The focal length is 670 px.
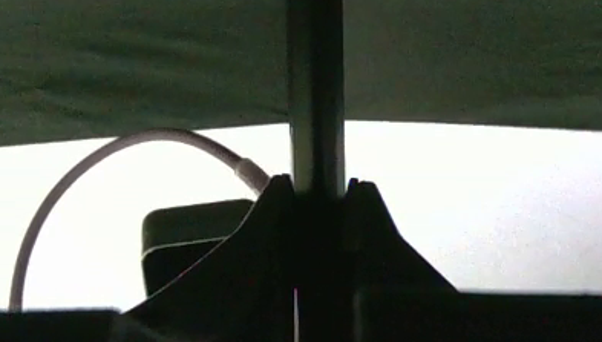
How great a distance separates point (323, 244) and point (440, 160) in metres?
0.67

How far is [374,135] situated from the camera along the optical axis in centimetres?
78.3

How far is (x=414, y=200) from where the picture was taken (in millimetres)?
778

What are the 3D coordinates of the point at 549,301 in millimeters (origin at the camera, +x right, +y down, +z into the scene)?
(13, 7, 33)

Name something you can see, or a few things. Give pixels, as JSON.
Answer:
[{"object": "shaft", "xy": [313, 23]}]

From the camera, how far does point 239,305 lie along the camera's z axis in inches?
3.14

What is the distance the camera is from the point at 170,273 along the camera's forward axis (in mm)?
223

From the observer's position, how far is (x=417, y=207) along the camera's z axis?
77.8cm

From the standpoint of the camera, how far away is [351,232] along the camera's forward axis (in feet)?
0.36

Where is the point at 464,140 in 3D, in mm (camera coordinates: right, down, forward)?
(193, -36, 766)

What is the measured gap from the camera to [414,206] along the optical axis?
77.8cm

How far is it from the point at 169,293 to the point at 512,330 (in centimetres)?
5.8

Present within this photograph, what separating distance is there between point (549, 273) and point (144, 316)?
0.75 meters

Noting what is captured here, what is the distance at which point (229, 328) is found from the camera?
0.07m
